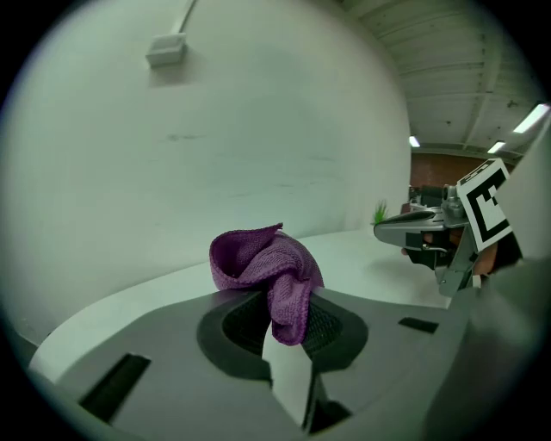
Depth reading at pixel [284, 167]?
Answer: 14.2 in
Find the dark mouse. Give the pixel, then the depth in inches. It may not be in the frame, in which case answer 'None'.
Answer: None
